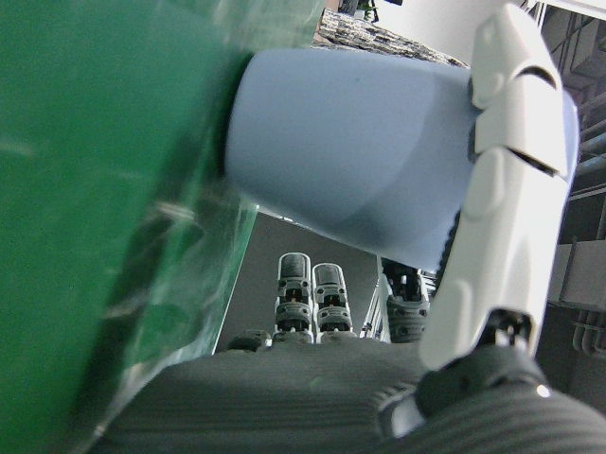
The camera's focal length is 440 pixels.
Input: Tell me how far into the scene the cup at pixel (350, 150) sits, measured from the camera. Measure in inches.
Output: 5.3 inches.
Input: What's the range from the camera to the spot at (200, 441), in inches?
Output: 3.2 inches.
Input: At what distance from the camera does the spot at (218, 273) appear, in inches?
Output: 9.4 inches.
